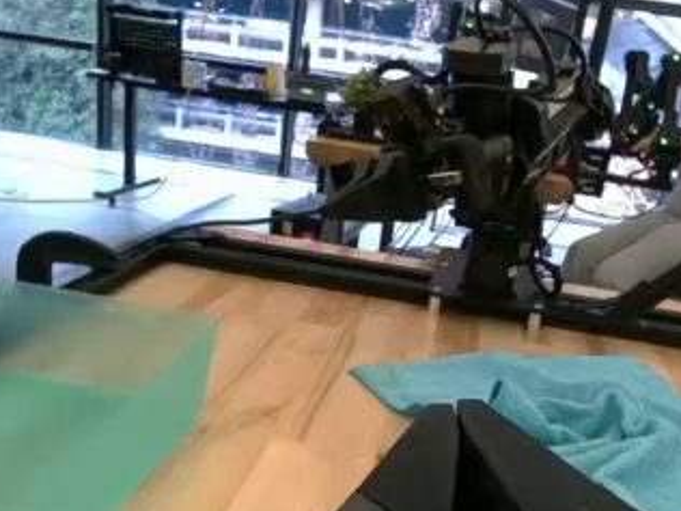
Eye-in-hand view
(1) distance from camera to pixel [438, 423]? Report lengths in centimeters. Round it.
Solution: about 9 cm
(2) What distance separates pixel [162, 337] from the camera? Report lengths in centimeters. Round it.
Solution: about 49 cm
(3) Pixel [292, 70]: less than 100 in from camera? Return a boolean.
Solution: false
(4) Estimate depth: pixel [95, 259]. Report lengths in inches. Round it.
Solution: about 28 in
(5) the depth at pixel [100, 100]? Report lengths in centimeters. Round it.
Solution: about 471 cm
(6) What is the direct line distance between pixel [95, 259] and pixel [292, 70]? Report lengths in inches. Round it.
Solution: about 145 in
